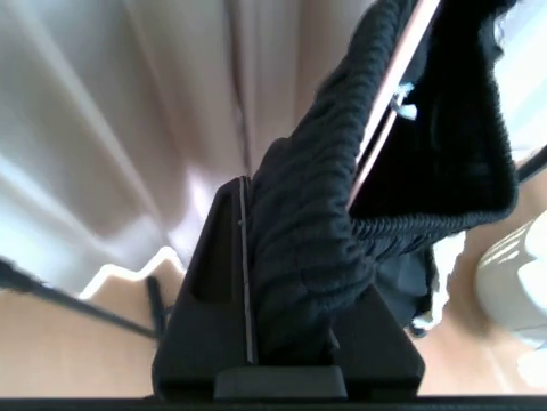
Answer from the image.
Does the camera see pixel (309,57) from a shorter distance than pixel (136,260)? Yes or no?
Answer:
yes
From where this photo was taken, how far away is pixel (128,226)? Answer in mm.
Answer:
859
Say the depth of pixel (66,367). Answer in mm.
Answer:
1076
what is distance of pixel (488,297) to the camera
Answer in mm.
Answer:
1105
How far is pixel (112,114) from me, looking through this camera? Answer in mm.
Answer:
541
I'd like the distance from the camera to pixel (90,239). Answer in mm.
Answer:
837
